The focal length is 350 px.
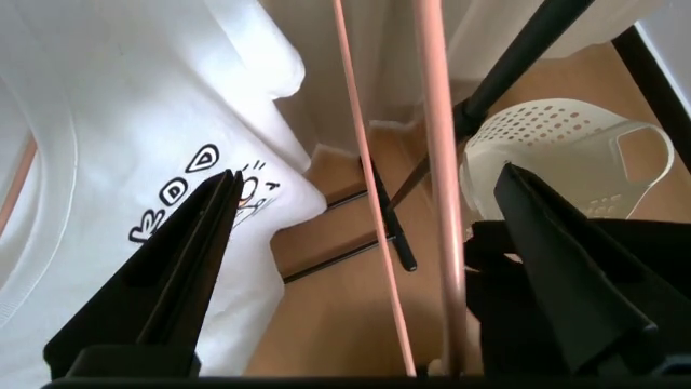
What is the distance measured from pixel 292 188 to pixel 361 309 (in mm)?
679

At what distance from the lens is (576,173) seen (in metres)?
1.00

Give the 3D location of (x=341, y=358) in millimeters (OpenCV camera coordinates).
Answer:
(-8, 500, 1079)

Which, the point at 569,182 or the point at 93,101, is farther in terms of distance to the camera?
the point at 569,182

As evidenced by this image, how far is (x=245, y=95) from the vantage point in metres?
0.36

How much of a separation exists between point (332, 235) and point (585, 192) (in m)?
0.74

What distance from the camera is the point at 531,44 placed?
20.2 cm

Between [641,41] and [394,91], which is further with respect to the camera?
[641,41]

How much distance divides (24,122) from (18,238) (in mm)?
60

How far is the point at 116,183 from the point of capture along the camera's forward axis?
0.788 ft

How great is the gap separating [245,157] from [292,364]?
902 millimetres

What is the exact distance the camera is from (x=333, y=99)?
833 millimetres

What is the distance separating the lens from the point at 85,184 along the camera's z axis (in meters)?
0.21

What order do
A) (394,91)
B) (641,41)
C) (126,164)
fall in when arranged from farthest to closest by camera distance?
1. (641,41)
2. (394,91)
3. (126,164)

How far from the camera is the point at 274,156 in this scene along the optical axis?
0.45m

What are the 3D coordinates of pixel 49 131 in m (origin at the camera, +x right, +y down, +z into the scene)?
(-0.151, -0.033, 0.178)

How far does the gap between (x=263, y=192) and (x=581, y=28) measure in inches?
43.76

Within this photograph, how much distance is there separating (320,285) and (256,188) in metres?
0.74

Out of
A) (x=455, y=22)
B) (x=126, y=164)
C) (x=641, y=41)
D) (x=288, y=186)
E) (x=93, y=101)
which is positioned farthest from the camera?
(x=641, y=41)

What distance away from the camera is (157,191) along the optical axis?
29.0 cm

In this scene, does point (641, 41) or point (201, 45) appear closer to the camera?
point (201, 45)

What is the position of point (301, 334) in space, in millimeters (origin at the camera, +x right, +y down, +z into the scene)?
(-133, 434, 1099)

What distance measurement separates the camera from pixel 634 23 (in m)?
1.18
